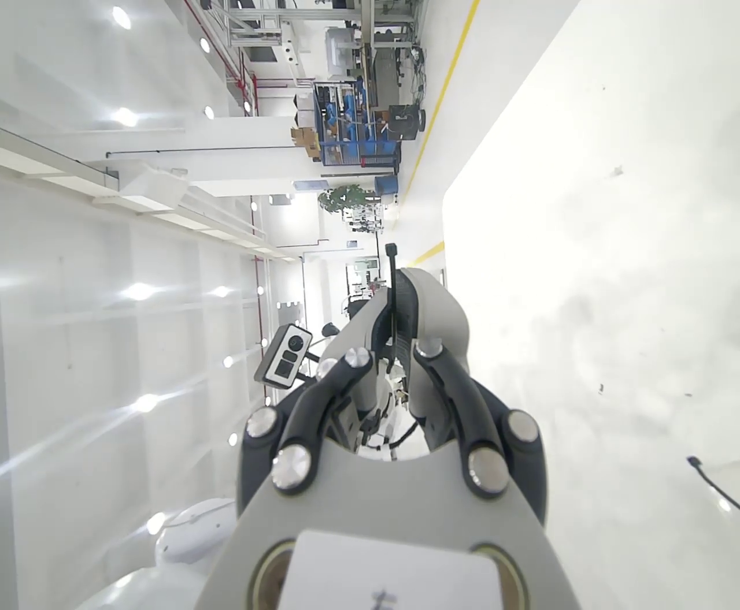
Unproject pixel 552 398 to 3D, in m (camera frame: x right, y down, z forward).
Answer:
(0.204, 0.144, 0.327)

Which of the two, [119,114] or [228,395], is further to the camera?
[228,395]

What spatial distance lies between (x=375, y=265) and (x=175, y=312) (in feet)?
14.400

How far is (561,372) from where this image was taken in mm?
307

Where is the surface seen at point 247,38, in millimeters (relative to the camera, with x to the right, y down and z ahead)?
(-1756, -2992, 3116)

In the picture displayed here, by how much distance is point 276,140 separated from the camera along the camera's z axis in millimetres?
4669

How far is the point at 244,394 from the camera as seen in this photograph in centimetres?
588.0

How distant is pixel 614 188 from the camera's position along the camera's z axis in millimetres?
231

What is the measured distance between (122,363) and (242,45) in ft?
15.240

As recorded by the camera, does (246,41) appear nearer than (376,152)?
Yes

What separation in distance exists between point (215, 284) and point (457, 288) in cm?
642.6

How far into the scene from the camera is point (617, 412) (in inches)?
9.47

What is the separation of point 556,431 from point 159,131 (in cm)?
637.4

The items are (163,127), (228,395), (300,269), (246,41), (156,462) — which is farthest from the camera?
(300,269)

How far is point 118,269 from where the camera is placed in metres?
3.974

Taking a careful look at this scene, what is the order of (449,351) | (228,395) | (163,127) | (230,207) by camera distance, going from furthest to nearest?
(230,207) → (228,395) → (163,127) → (449,351)

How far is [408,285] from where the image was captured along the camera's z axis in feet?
0.368

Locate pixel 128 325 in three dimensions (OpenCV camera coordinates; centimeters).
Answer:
(-404.6, 61.7, 395.3)

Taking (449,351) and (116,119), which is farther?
(116,119)

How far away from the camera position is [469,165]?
0.531 meters

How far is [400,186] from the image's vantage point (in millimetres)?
4970

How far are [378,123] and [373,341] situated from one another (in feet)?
15.354

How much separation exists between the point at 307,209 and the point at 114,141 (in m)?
3.633
